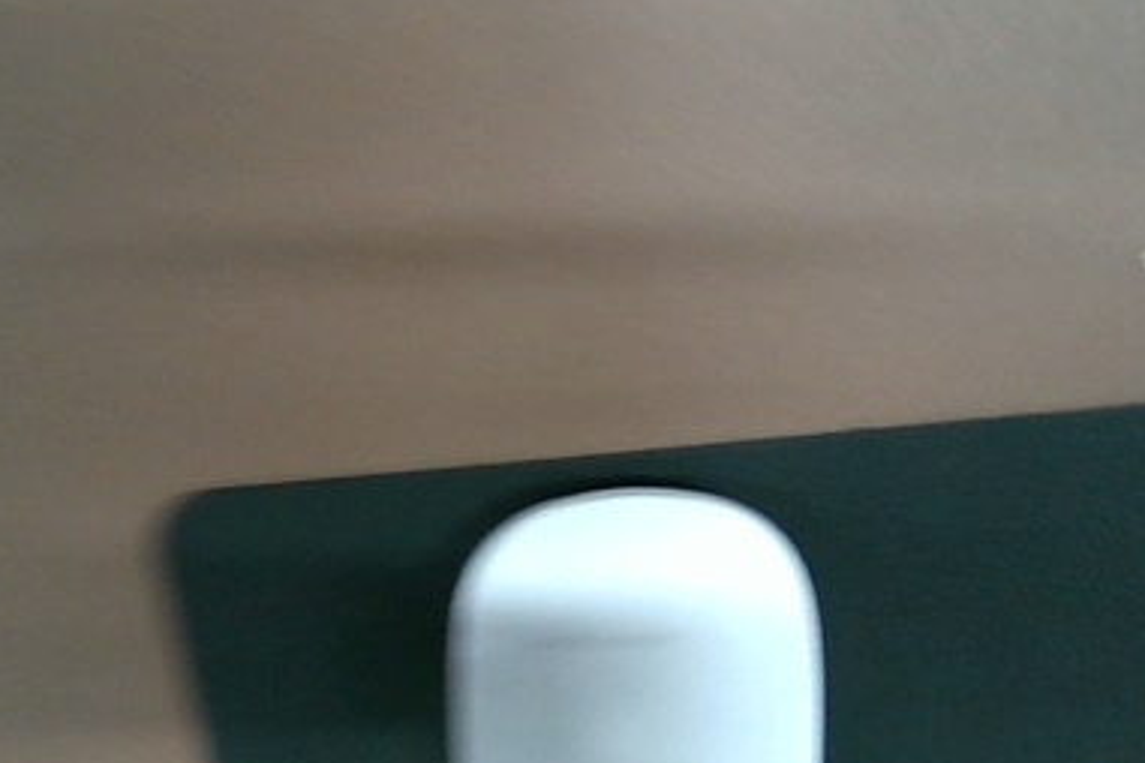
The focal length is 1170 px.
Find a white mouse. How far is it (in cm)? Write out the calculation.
Position in the image: (635, 668)
Opposite edges: (452, 759), (821, 759)
Apparent span = 821 - 452 = 369 px
True span ≈ 6.6 cm
Distance from the camera = focal length * true span / apparent span = 1170 * 6.6 / 369 = 20.9 cm
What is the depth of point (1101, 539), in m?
0.20
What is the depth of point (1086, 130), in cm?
17.5
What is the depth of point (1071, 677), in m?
0.21
